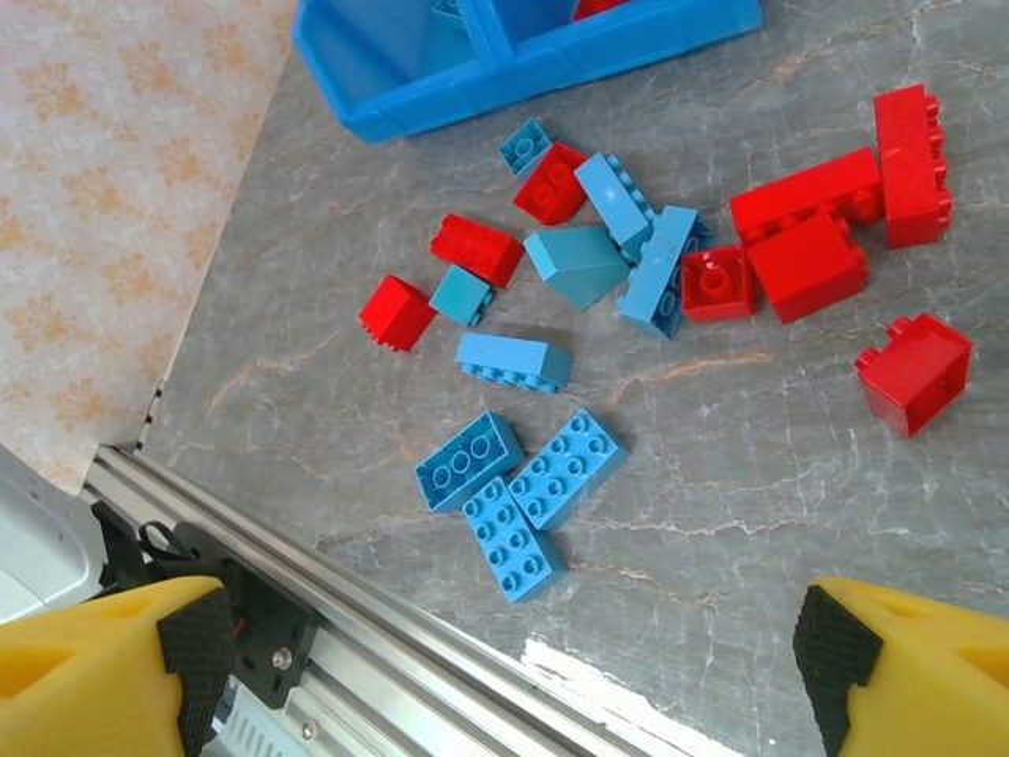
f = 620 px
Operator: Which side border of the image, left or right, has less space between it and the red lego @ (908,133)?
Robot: Right
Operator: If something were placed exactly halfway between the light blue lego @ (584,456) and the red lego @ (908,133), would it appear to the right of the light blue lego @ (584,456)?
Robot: Yes
